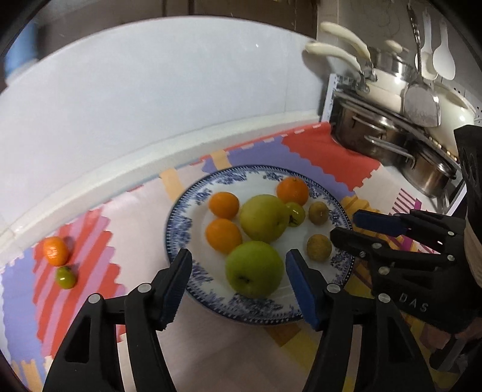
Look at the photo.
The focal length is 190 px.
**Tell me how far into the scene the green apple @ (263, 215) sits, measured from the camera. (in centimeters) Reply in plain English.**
Along the camera's viewing axis, the green apple @ (263, 215) is 17.3 centimeters out.

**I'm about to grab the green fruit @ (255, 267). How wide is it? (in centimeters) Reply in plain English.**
The real-world width of the green fruit @ (255, 267) is close to 4.6 centimeters.

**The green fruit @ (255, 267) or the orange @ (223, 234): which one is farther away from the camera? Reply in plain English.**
From the camera's viewpoint, the farther of the green fruit @ (255, 267) and the orange @ (223, 234) is the orange.

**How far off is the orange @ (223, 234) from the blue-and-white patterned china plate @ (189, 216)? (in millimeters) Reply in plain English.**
The blue-and-white patterned china plate @ (189, 216) and the orange @ (223, 234) sit about 59 millimeters from each other.

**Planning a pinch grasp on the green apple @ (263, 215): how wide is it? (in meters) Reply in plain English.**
The breadth of the green apple @ (263, 215) is about 0.047 meters.

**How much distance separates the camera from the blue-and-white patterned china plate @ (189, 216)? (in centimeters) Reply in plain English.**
The camera is separated from the blue-and-white patterned china plate @ (189, 216) by 21.2 centimeters.

